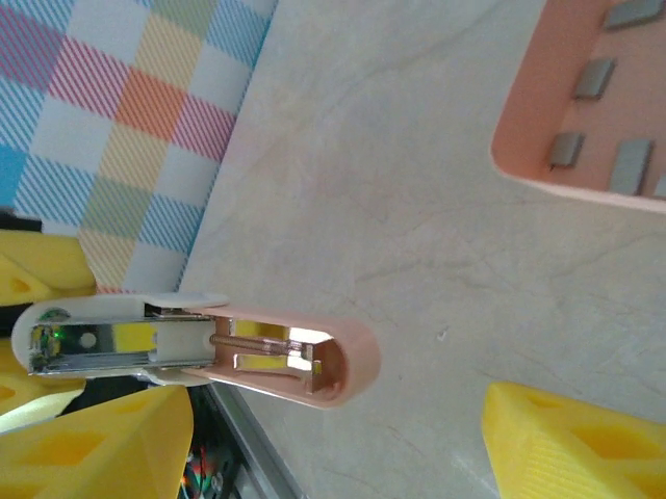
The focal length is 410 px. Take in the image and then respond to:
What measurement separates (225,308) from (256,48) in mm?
693

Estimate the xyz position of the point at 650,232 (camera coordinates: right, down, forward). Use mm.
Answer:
(144, -8, 180)

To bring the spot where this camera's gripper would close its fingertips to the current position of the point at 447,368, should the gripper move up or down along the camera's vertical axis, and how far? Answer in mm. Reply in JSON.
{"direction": "down", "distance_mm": 36}

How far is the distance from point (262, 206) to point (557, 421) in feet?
1.505

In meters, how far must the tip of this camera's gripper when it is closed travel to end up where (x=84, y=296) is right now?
0.096

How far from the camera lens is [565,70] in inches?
8.40

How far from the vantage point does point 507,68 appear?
26.4 centimetres

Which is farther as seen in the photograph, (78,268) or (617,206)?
(617,206)

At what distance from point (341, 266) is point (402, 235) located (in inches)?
2.71

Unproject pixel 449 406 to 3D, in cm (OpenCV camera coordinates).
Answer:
(7.1, 9.1, 23.8)

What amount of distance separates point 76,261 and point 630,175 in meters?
0.235

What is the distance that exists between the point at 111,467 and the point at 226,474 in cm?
39.1

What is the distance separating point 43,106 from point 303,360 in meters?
0.650

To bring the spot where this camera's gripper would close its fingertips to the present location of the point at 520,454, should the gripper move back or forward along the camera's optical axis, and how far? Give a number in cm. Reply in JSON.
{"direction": "back", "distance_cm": 1.7}

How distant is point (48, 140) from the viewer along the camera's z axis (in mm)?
586

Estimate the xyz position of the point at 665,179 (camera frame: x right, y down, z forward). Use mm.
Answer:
(146, -31, 175)

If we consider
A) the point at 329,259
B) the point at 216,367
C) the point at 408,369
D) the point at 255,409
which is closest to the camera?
the point at 216,367

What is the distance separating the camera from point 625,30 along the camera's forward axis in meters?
0.208

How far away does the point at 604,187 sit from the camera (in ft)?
0.651

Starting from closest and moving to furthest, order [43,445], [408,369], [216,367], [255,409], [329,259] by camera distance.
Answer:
[43,445], [216,367], [408,369], [329,259], [255,409]

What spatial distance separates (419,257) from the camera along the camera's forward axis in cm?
28.3

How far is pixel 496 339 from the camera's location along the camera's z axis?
0.224 metres

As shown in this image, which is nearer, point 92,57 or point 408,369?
point 408,369

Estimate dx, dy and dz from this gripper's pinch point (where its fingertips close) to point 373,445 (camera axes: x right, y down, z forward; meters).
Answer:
(0.029, 0.096, 0.182)

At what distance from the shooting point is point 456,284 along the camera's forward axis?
0.834 feet

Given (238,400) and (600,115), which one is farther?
(238,400)

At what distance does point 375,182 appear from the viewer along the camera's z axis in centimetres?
34.3
